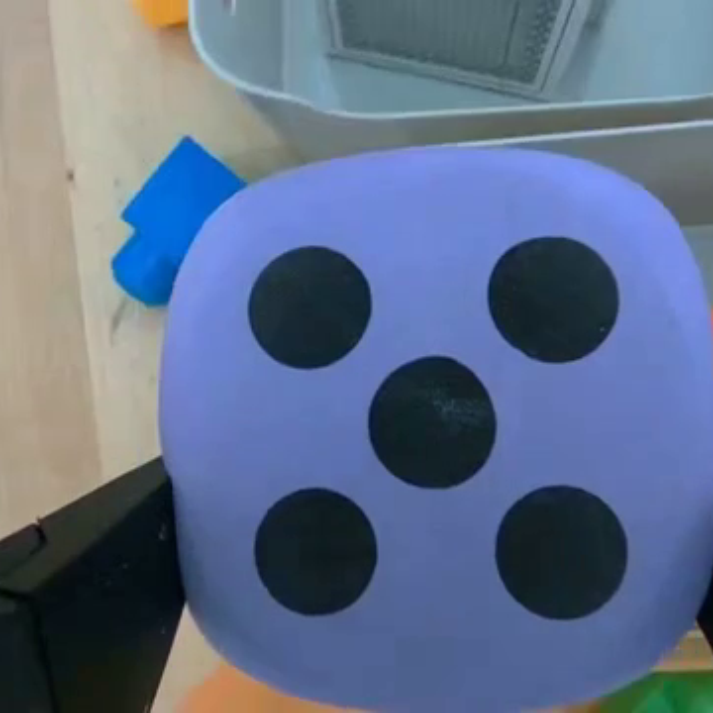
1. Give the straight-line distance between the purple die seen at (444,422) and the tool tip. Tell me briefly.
2.9 centimeters from the fingertips.
